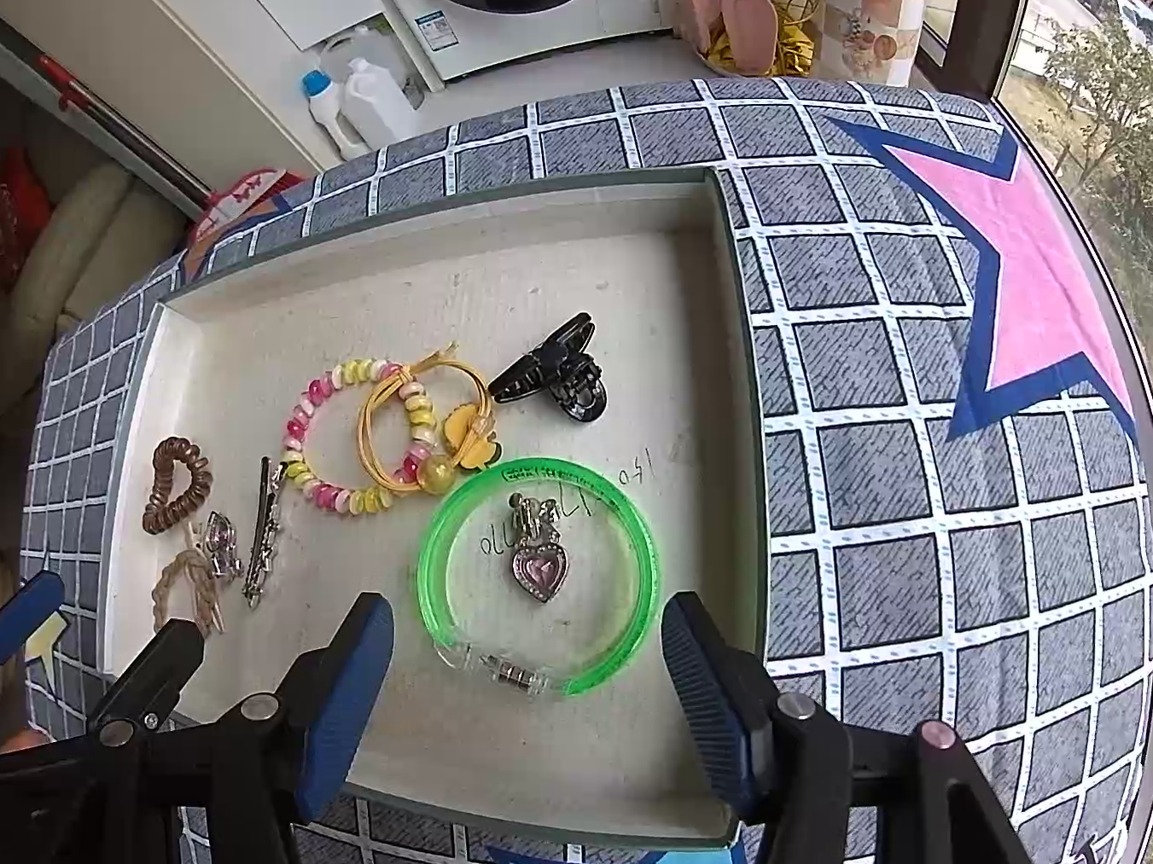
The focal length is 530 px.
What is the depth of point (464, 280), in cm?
20.7
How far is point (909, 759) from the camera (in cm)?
5.8
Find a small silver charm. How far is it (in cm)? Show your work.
Pixel: (537, 564)
Edges: (536, 499), (540, 600)
Size in pixels = sqrt((540 - 536)**2 + (600 - 499)**2) = 101 px
True size ~ 3.2 cm
Distance = focal length * true size / size in pixels = 530 * 3.2 / 101 = 16.8 cm
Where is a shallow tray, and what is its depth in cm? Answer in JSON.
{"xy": [603, 763], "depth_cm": 15.0}
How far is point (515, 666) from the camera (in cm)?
16.5
